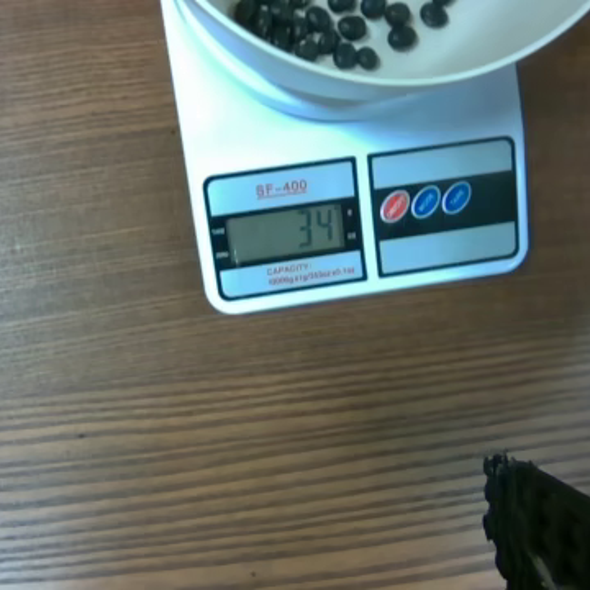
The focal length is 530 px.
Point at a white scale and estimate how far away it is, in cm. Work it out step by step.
Location: (367, 205)
Edges: (186, 159), (520, 109)
Size in pixels = √((520 - 186)² + (159 - 109)²) = 338 px
True size ≈ 15.0 cm
Distance = focal length · true size / size in pixels = 530 · 15.0 / 338 = 23.5 cm
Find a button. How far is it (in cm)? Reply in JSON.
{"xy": [458, 194], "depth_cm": 23.9}
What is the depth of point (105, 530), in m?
0.260
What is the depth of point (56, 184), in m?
0.248
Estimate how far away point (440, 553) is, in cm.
27.1
